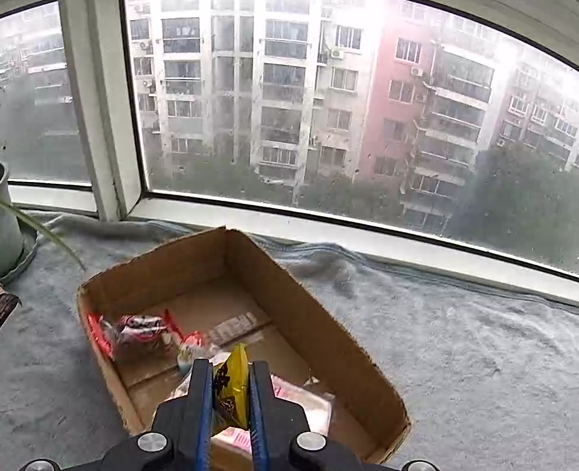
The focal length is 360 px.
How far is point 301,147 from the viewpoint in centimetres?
41.1

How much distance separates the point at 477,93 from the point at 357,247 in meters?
0.23

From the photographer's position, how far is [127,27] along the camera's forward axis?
1.081 feet

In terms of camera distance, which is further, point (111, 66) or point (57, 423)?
point (111, 66)

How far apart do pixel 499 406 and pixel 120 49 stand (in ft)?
1.80

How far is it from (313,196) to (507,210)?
26.0 cm

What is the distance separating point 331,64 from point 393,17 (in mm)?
85

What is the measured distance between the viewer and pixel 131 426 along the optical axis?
19.7 cm

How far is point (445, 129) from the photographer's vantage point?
14.65 inches

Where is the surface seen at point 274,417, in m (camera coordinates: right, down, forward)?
(-0.003, 0.045, 0.084)

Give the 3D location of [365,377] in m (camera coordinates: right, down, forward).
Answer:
(0.062, 0.106, 0.262)

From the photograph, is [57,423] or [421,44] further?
[421,44]

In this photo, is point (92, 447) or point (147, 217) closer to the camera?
point (92, 447)

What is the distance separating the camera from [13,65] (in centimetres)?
35.2

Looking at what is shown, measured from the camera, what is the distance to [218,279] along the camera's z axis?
1.254 feet

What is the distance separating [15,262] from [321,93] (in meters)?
0.42

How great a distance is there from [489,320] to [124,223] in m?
0.47

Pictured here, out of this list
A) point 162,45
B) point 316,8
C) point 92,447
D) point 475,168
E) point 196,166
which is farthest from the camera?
point 196,166

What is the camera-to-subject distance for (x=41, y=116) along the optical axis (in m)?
0.40

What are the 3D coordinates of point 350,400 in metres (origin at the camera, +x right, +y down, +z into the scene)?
(0.055, 0.134, 0.279)

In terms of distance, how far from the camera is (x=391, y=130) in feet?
1.26

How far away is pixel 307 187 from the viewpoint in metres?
0.44

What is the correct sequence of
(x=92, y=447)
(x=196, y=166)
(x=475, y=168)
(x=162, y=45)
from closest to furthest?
1. (x=92, y=447)
2. (x=162, y=45)
3. (x=475, y=168)
4. (x=196, y=166)
